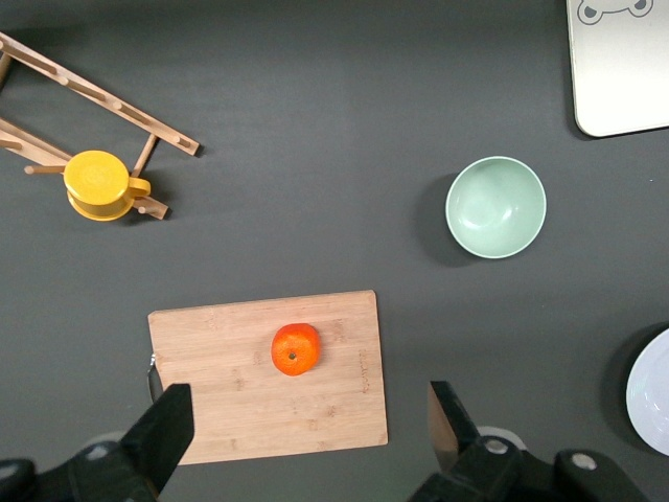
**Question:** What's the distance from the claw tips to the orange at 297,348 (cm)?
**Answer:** 38.0

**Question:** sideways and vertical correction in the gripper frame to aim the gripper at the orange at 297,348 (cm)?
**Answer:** 4.4 to the left / 9.4 down

